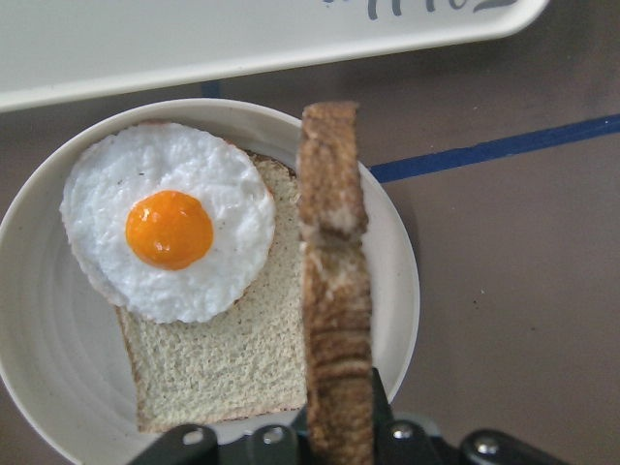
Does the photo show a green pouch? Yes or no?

No

How far off is the plate located at (39, 320) from whoever took this picture in centimeters? Write 'None' for anything that's not in the picture.

About 20.9 centimetres

Where in the image do you see any bread, and how far from the camera (in centimeters)? Write 'None' for anything that's not in the picture.

(335, 292), 9.5 centimetres

At which pixel can you see the egg, and how far away, in centimeters? Write 'None' for anything that's not in the picture.

(170, 228), 18.8 centimetres

